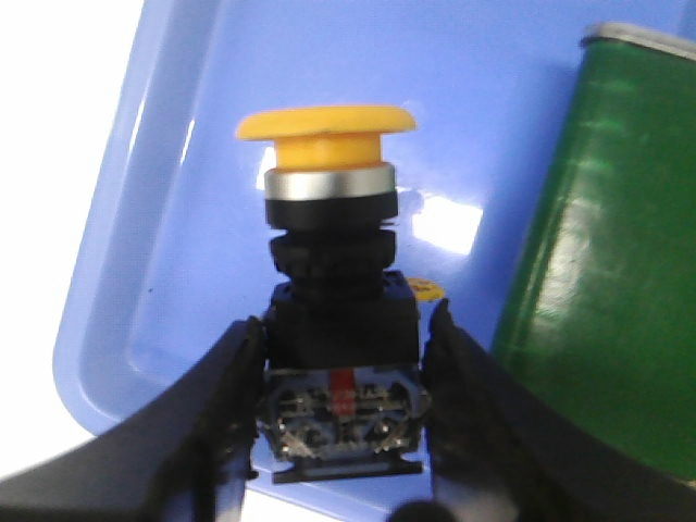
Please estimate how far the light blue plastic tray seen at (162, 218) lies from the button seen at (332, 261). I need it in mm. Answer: I'd say 188 mm.
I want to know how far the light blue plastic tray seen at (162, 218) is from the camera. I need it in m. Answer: Depth: 0.275 m.
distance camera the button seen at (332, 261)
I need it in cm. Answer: About 11.2 cm from the camera.
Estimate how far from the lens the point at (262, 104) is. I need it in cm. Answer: Estimated at 27.1 cm.
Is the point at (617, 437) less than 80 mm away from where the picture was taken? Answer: No.
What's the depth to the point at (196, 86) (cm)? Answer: 26.7 cm from the camera.
